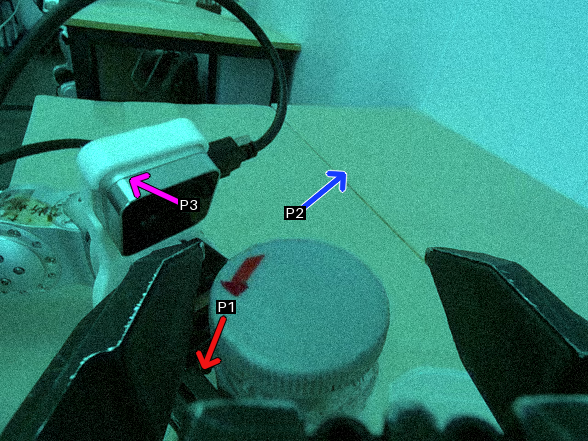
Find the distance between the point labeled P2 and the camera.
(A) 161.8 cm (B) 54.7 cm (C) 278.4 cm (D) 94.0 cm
B
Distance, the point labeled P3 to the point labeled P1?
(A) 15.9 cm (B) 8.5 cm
B
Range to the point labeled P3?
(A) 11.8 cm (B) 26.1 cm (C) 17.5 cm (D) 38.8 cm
A
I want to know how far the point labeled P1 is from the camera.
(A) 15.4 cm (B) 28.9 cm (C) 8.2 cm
A
